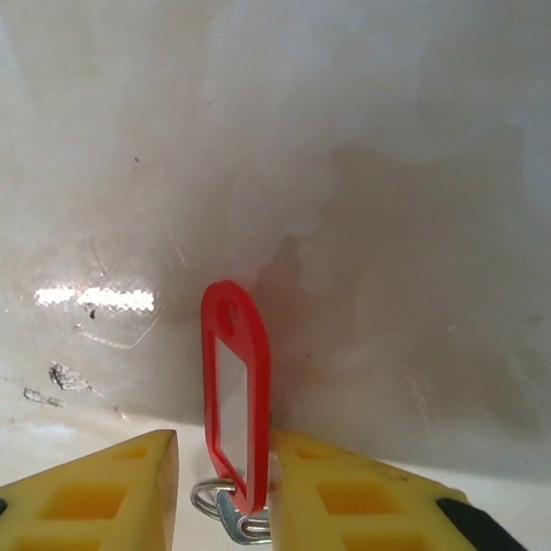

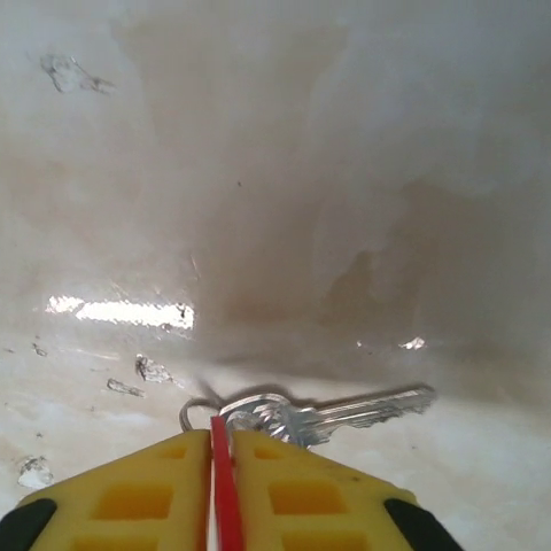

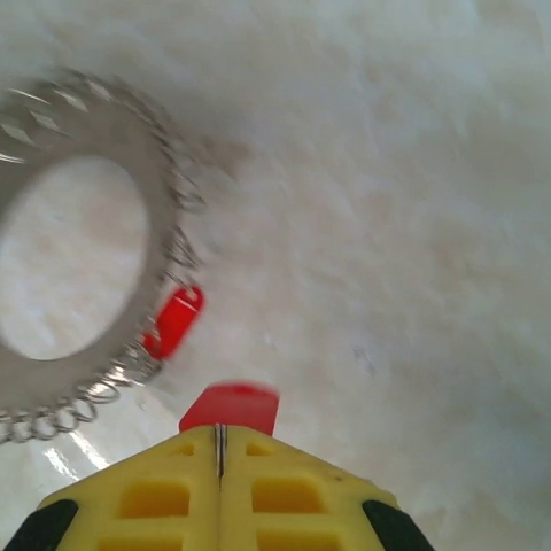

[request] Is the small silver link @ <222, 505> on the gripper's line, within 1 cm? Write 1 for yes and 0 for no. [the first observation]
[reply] 0
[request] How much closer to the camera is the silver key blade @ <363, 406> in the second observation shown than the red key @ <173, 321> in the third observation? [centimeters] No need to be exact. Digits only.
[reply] 15
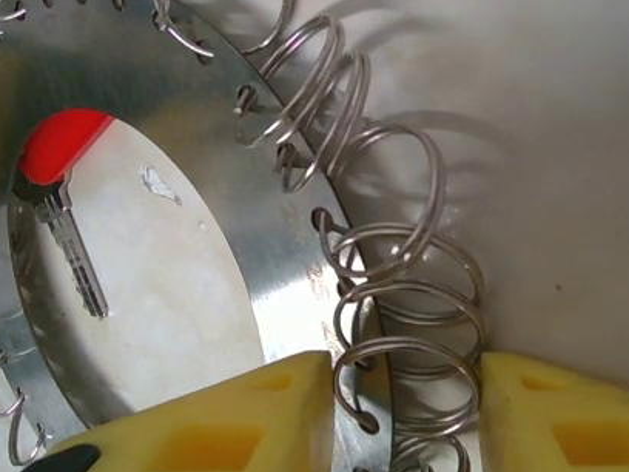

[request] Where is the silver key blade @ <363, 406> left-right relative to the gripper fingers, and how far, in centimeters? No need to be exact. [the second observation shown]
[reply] right: 3
